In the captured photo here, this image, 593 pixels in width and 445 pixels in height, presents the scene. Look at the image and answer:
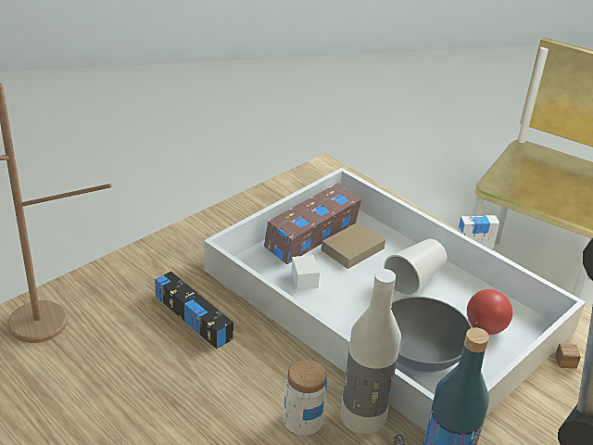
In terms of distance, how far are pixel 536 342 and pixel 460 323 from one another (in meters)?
0.14

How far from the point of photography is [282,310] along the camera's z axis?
59.87 inches

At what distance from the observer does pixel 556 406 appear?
1.42 metres

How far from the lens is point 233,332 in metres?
1.50

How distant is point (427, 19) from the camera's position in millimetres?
4589

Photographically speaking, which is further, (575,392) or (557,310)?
(557,310)

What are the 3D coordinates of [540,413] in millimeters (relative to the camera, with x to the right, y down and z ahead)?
(411, 321, 1411)

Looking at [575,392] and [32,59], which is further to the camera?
[32,59]

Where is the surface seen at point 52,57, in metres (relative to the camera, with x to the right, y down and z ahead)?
(-1.228, -0.832, 4.213)

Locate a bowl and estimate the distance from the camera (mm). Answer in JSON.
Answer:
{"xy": [429, 333], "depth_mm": 1534}

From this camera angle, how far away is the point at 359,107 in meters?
4.12

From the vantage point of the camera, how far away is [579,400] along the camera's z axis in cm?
112.6

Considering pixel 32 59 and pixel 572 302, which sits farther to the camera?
pixel 32 59

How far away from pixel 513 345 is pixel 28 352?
0.87m

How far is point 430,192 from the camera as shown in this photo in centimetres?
354.1

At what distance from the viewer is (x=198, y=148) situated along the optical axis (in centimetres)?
371.5

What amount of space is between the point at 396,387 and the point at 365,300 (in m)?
0.27

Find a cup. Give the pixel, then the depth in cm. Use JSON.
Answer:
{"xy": [422, 260], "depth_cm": 159.5}

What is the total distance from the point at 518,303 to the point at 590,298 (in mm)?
1553
